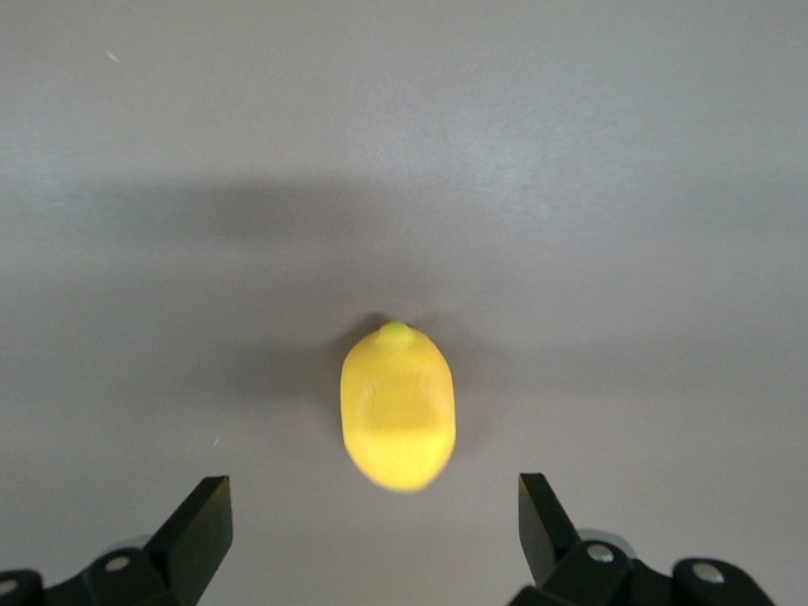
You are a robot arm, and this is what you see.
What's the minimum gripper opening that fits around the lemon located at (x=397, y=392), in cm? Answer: Probably around 5.5 cm.
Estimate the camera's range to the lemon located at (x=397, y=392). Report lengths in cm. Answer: The lemon located at (x=397, y=392) sits about 23.1 cm away.
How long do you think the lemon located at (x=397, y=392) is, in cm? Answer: Somewhere around 8.5 cm.
